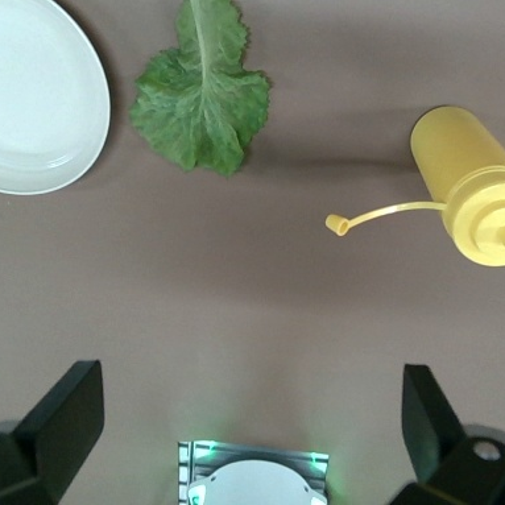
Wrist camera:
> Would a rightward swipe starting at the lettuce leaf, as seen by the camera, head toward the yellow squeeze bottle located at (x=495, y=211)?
yes
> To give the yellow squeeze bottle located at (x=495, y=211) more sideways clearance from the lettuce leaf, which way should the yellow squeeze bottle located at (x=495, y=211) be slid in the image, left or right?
right
